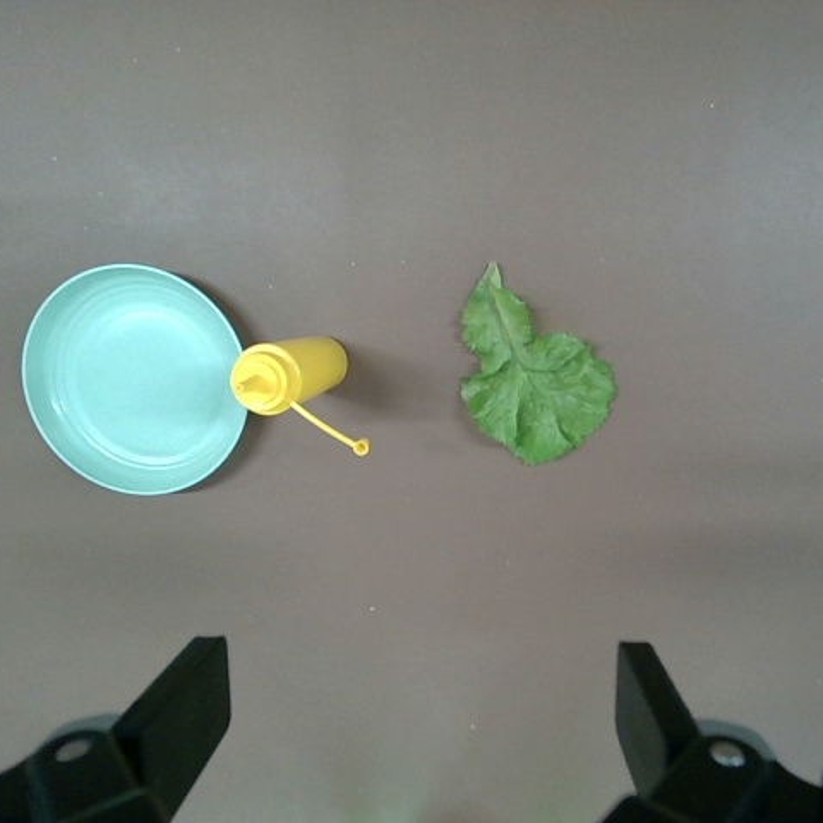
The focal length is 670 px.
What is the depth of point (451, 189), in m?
0.546
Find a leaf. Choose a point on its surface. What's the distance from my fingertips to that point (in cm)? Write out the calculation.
Where the fingertips would meet: at (428, 656), depth ≈ 16.4 cm
Leaf: at (542, 393), depth ≈ 56.5 cm
Ahead = object depth - fingertip depth = 56.5 - 16.4 = 40.1 cm
Right of the fingertips ≈ 7.0 cm
Down from the fingertips ≈ -7.8 cm
Straight-line distance = √(ahead² + right² + down²) = √(40.1² + 7.0² + (-7.8)²) = 41.4 cm
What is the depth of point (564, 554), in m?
0.596
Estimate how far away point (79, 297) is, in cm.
56.0
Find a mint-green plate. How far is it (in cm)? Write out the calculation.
Position in the image: (131, 352)
Opposite edges: (123, 264), (142, 494)
Size in the image = √((142 - 123)² + (494 - 264)²) = 231 px
Real size ≈ 19.8 cm
Depth = focal length · real size / size in the image = 670 · 19.8 / 231 = 57.4 cm
